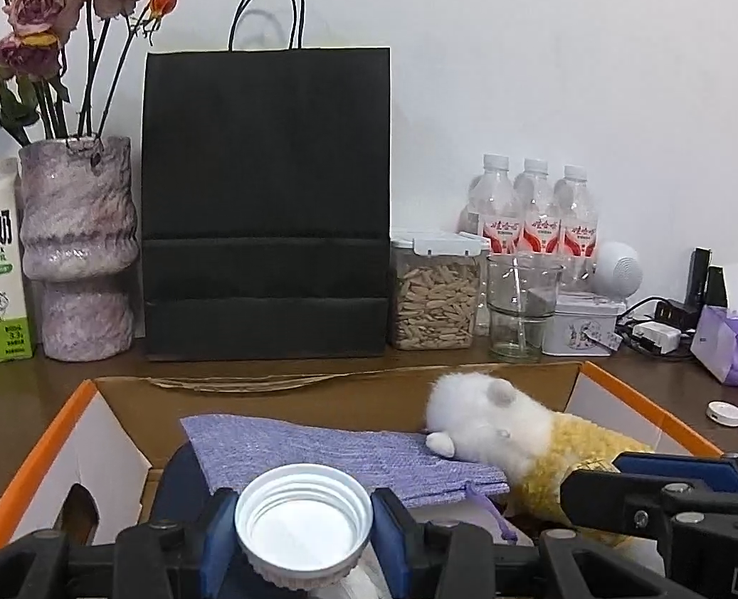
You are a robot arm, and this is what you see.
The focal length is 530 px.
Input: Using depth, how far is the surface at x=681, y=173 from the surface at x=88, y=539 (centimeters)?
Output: 88.7 cm
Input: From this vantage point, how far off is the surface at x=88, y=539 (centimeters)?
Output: 19.6 cm
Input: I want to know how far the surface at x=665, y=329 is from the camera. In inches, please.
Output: 25.6 in
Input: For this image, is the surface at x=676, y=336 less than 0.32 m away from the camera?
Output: No
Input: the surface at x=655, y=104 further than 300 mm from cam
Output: Yes
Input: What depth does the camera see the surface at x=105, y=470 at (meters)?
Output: 0.245 m
